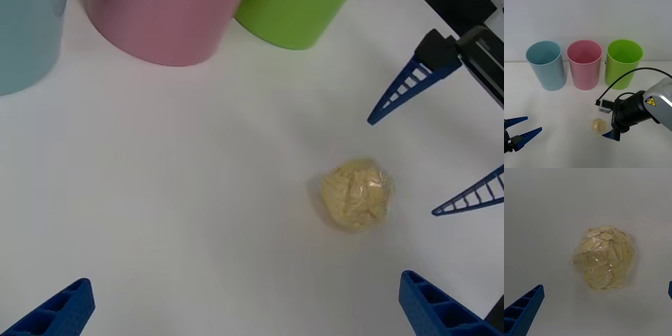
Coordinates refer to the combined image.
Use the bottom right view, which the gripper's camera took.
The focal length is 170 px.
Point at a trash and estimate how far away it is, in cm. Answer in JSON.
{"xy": [605, 264], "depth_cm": 14.9}
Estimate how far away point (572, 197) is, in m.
0.219
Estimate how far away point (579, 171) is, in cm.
22.3
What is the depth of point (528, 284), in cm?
21.0
